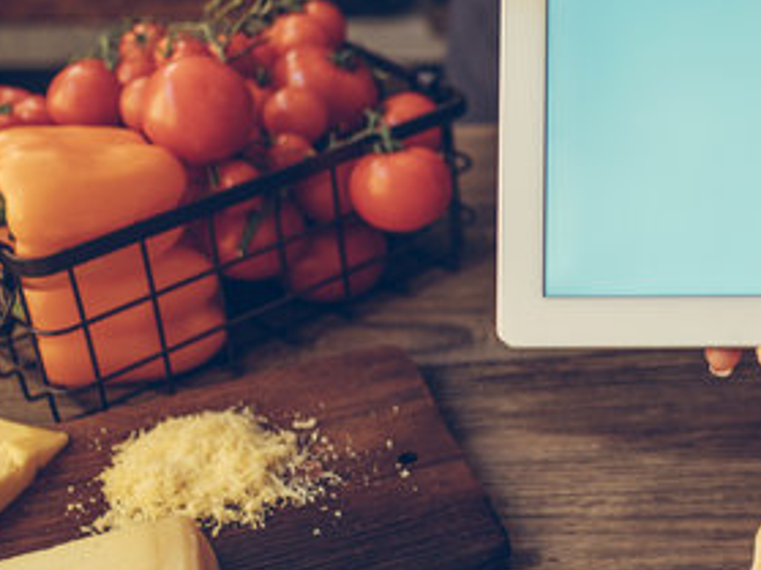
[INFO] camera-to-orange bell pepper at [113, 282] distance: 77 cm
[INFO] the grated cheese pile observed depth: 73 cm
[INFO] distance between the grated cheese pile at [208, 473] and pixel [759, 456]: 24 cm
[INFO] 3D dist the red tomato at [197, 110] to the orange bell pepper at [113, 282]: 9 cm
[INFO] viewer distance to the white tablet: 75 cm
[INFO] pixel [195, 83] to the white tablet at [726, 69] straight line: 25 cm
